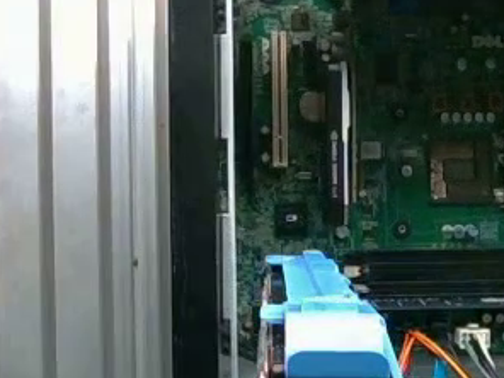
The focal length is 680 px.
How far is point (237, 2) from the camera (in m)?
0.445
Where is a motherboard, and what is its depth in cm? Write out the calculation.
Location: (423, 145)
Edges: (424, 3), (428, 325)
Span in the image = sqrt((428 - 424)**2 + (325 - 3)**2) = 322 px
Actual span ~ 20.7 cm
Depth = focal length * actual span / span in the image = 680 * 20.7 / 322 = 43.7 cm
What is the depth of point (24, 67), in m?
0.463
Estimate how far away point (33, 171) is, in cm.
46.1
